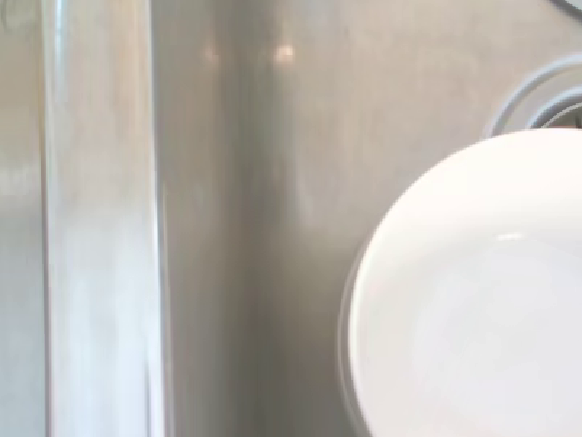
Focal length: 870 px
<question>Now determine: the point at (466,369) or the point at (121,254), which is farther from the camera?</question>
<answer>the point at (466,369)</answer>
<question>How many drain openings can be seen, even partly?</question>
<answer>There is one drain opening partly in view.</answer>
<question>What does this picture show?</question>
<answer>A round white dish sits in a stainless steel sink, partly cut off by the right edge of the picture.</answer>
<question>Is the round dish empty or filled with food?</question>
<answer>It looks empty.</answer>
<question>checking depth order, the white bowl located at (560,344) or the point at (126,391) nearer the camera?</question>
<answer>the point at (126,391)</answer>
